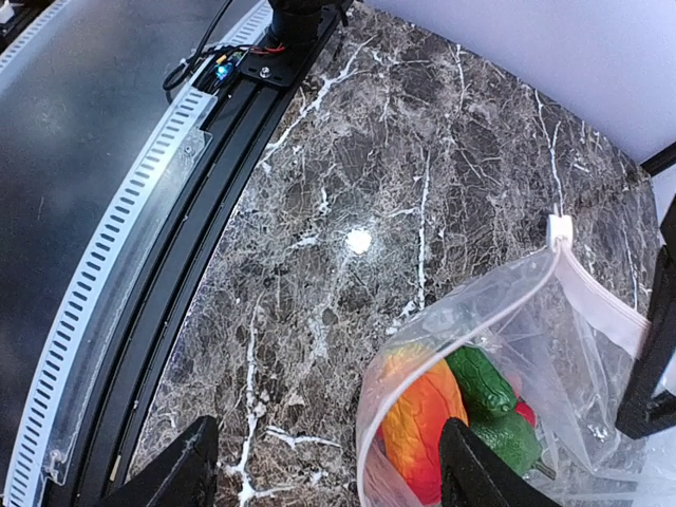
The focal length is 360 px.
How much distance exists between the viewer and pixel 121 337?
298mm

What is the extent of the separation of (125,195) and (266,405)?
0.26 m

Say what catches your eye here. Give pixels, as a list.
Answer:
- pale pink zipper (597, 296)

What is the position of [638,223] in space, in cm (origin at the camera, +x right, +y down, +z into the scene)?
(56.7, -5.6, 49.0)

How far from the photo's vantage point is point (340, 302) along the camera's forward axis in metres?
0.35

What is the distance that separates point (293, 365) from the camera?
0.32 metres

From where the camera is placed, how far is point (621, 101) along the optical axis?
1.637 feet

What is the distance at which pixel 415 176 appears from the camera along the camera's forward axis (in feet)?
1.34

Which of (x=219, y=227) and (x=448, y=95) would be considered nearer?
(x=219, y=227)

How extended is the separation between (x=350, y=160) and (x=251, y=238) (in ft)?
0.47

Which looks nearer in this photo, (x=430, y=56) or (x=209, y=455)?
(x=209, y=455)

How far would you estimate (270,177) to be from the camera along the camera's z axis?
375mm

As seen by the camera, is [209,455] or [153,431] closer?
[209,455]

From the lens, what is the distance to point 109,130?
0.35 metres

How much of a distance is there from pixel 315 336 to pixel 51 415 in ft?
0.93

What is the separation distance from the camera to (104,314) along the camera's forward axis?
29.9 cm

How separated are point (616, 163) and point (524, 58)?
26.5 centimetres

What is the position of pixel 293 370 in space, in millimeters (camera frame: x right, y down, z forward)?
(-32, 107, 322)
